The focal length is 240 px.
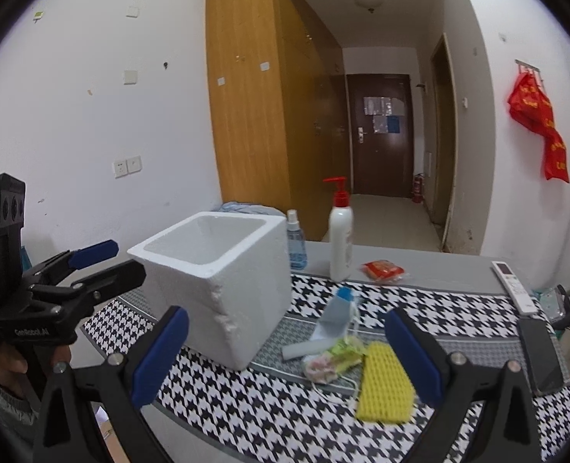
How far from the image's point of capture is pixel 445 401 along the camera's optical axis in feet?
0.14

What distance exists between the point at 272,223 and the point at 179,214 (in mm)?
1298

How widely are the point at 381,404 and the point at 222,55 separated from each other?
1.95m

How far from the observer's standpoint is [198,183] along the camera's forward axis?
1567 millimetres

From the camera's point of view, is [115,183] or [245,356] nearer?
[245,356]

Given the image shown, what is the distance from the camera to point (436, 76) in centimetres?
178.7

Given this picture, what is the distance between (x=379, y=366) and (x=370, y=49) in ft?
13.84

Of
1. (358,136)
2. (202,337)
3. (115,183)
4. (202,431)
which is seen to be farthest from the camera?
(358,136)

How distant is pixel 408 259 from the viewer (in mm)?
494

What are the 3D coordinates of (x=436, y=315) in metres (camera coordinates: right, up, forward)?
(0.257, -0.140, 0.322)

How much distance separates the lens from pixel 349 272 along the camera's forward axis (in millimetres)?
458

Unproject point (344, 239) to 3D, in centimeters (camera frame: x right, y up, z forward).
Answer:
(10.7, -1.3, 41.7)

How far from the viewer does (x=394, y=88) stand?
115.10 inches

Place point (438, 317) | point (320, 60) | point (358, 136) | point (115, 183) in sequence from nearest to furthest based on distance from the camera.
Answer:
point (438, 317)
point (115, 183)
point (320, 60)
point (358, 136)

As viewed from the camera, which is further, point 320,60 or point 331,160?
point 331,160

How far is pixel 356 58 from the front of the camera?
2.95m

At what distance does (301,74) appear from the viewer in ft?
5.13

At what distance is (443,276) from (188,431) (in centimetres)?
52.7

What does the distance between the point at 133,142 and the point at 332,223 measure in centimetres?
121.7

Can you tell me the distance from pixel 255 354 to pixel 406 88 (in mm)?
4010

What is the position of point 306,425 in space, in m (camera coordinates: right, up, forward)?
(0.024, -0.215, 0.197)

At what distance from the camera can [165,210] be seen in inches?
52.07

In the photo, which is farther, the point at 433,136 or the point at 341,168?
the point at 341,168
